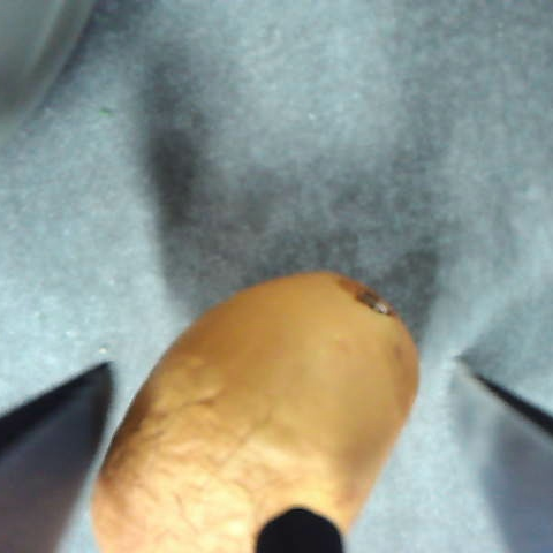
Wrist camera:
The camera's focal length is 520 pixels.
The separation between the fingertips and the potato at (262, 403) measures 2.2 centimetres.
